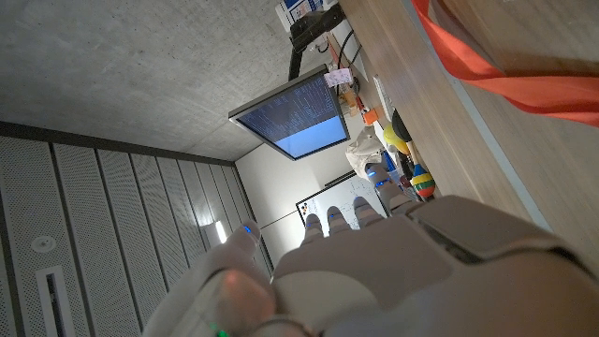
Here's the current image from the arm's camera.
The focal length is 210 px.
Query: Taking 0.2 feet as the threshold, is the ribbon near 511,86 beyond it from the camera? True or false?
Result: true
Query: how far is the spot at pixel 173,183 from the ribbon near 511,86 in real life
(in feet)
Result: 6.6 feet
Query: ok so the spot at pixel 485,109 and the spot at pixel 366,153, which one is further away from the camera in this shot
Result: the spot at pixel 366,153
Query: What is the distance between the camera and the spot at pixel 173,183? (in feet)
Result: 5.8 feet
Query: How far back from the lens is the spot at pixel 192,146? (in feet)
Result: 6.5 feet
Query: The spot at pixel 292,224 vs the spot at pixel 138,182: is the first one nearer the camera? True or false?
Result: false
